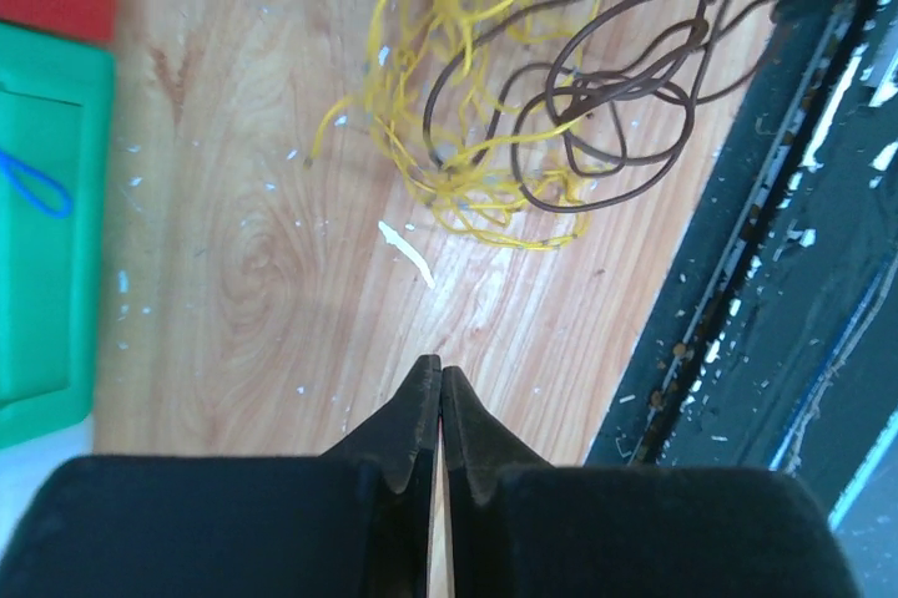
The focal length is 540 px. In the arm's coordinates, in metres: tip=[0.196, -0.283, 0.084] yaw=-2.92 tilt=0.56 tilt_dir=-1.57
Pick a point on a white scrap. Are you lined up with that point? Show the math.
White scrap: at (394, 239)
Spot straight below the gripper: (418, 292)
Offset right in the picture ≈ -0.009 m
Offset up in the picture ≈ 0.021 m
Picture right, in the arm's axes = (cos(yaw), sin(yaw)) = (cos(-2.92), sin(-2.92)) = (-0.976, -0.220)
Picture up, in the arm's axes = (-sin(yaw), cos(yaw)) = (0.220, -0.976)
Move = offset right * picture right + offset up * picture up = -0.009 * (-0.976, -0.220) + 0.021 * (0.220, -0.976) = (0.013, -0.019) m
Target = tip + move = (0.196, -0.283) + (0.013, -0.019) = (0.209, -0.302) m
Distance to move = sqrt(0.013^2 + (-0.019)^2) = 0.023 m
Lined up (within 0.02 m)? 0.023 >= 0.02, so no
